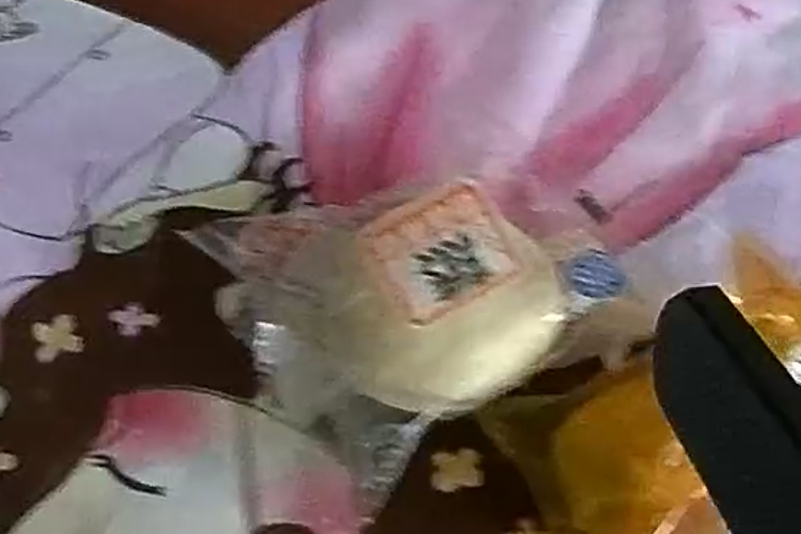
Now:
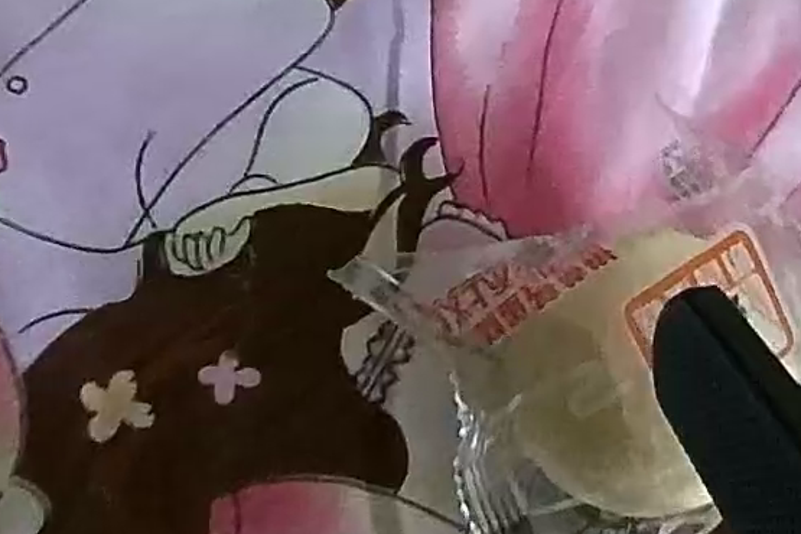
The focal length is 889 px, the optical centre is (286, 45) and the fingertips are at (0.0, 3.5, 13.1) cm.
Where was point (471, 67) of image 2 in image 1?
[331, 109]
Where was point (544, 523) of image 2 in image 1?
[342, 417]
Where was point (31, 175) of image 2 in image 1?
[9, 191]
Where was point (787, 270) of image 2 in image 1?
[522, 215]
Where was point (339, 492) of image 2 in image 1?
[205, 398]
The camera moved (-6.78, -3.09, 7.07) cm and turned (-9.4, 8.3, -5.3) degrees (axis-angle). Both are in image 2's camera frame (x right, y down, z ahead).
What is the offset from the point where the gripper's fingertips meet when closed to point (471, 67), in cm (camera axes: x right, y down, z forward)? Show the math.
In image 1: (331, 109)
Lens distortion: small
With the camera's turn undone = (331, 109) rotated by (9.4, -8.3, 5.3) degrees = (202, -39)
Disparity in x = 202 − 471 = -269 px
Pixels from centre = 202 − 286 = -84 px
Depth = (focal length × move right − pixels from centre × move ahead) ÷ disparity = (889 × (-6.78) − (-84) × 7.07) ÷ (-269) = (-6027.42 − (-593.88)) ÷ (-269) = -5433.54 ÷ (-269) = 20.2 cm
Right of the camera = (x − centre x) × depth ÷ focal length = (471 − 286) × 20.2 ÷ 889 = 4.2 cm
Down from the camera = (y − centre y) × depth ÷ focal length = (67 − 45) × 20.2 ÷ 889 = 0.5 cm
From the fingertips = (right, down, depth) − fingertips = (4.2, 0.5, 20.2) − (0.0, 3.5, 13.1) = (4.2, -3.0, 7.1) cm
Is that point where the fingertips would close? no
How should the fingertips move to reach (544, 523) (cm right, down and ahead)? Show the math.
In image 1: (342, 417)
Lens distortion: too large to triangulate
Depth ≈ 12.1 cm
Right of the camera ≈ 4.1 cm
Down from the camera ≈ 7.5 cm
From the fingertips = (right, down, depth) − fingertips = (4.1, 7.5, 12.1) − (0.0, 3.5, 13.1) = (4.1, 4.0, -1.0) cm
Is that point where the fingertips would close? no
